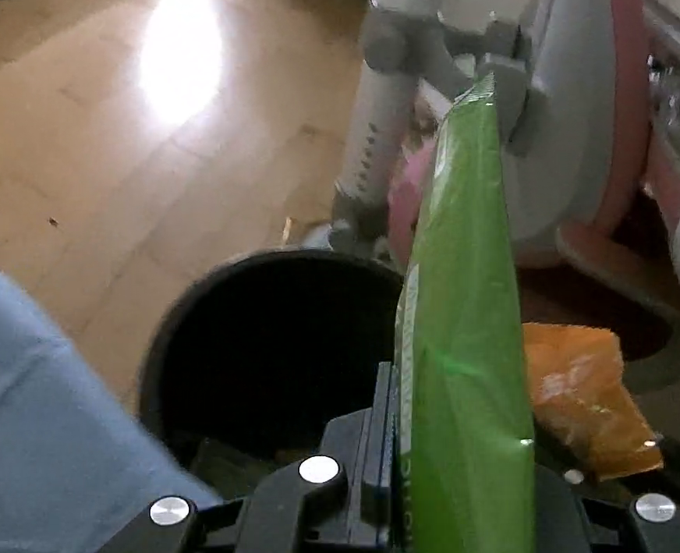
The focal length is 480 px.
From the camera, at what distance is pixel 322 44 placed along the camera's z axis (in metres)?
1.747

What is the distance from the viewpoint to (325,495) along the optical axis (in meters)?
0.077

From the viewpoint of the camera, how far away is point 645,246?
16.11 inches

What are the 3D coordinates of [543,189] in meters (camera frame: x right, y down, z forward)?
(0.199, -0.085, 0.436)

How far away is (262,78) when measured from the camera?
4.719 feet

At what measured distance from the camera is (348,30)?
1.926m

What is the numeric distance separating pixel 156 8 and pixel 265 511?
1.896m

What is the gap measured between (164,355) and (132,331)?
55.3cm

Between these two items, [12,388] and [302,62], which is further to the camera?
[302,62]

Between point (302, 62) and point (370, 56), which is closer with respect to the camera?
point (370, 56)

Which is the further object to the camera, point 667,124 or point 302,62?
point 302,62

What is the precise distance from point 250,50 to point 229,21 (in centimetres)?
23.5

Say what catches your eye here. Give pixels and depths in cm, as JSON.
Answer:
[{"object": "round black bin", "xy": [267, 331], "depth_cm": 43.7}, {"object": "flat green foil packet", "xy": [470, 363], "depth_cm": 6.9}]

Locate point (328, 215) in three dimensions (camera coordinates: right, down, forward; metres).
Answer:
(-0.028, -0.146, 1.153)

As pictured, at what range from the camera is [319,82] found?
154.6cm

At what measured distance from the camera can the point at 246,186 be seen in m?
1.116

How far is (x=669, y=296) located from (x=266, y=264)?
37.6cm

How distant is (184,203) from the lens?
3.344 ft
